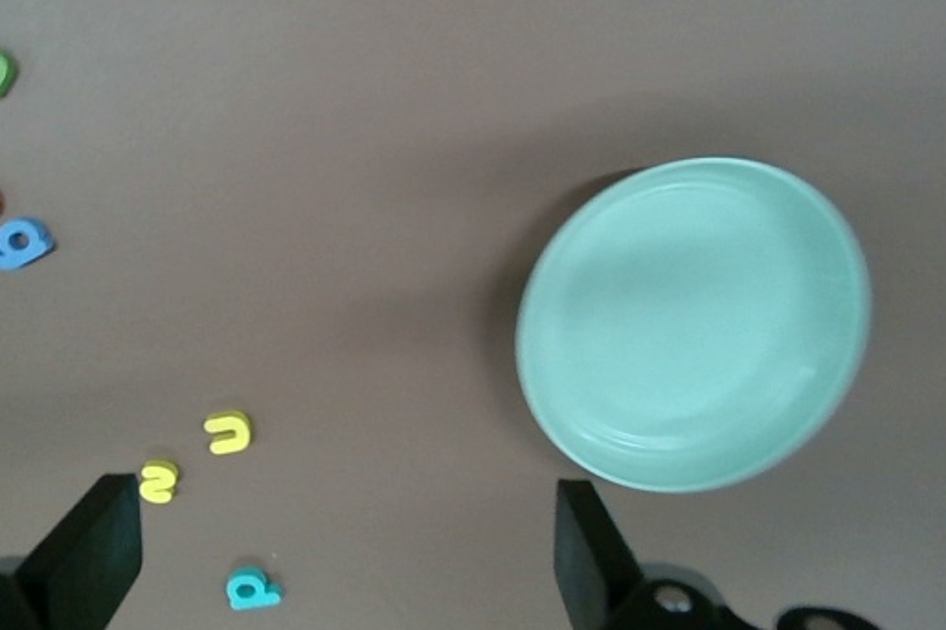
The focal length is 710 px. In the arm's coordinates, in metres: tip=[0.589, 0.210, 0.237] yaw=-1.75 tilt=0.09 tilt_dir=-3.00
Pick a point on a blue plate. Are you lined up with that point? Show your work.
Blue plate: pixel (697, 305)
Spot straight below the gripper: (364, 254)
Offset right in the image ≈ 0.192 m
Offset up in the image ≈ -0.034 m
Image right, in the arm's axes = (cos(yaw), sin(yaw)) = (cos(-1.75), sin(-1.75)) = (-0.178, -0.984)
Image up, in the arm's axes = (-sin(yaw), cos(yaw)) = (0.984, -0.178)
Move = offset right × image right + offset up × image up = 0.192 × (-0.178, -0.984) + (-0.034) × (0.984, -0.178) = (-0.068, -0.183) m
Target = tip + move = (0.589, 0.210) + (-0.068, -0.183) = (0.521, 0.027) m
Length of the move = √((-0.068)² + (-0.183)²) = 0.195 m
Lined up (within 0.02 m)? 0.195 ≥ 0.02, so no
